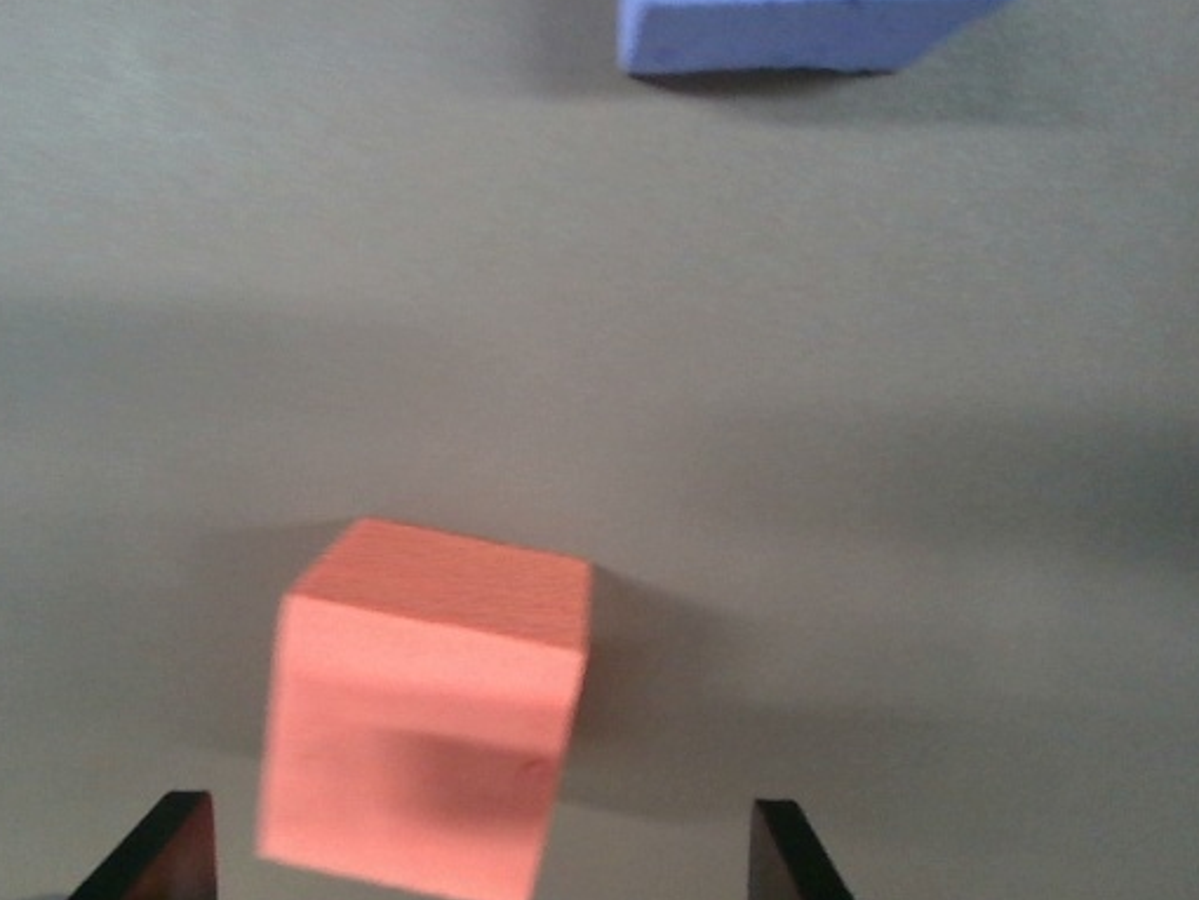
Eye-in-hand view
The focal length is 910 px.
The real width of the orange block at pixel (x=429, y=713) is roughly 6 centimeters.
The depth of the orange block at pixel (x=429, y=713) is 18 centimeters.
